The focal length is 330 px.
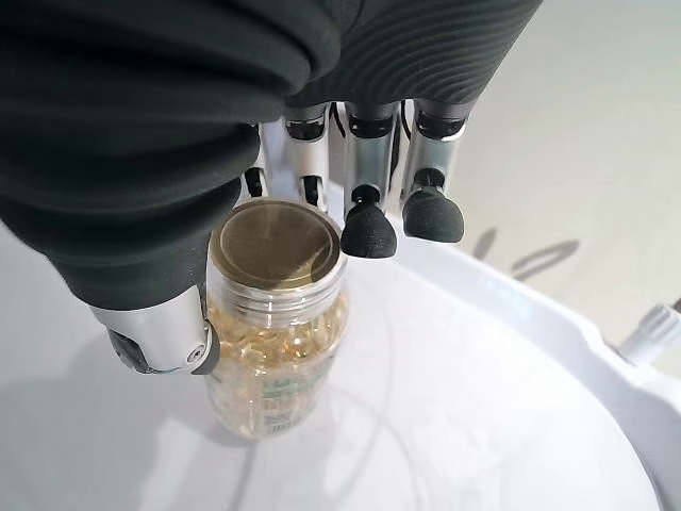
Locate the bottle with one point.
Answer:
(277, 318)

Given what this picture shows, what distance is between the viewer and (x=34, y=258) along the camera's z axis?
24.0cm
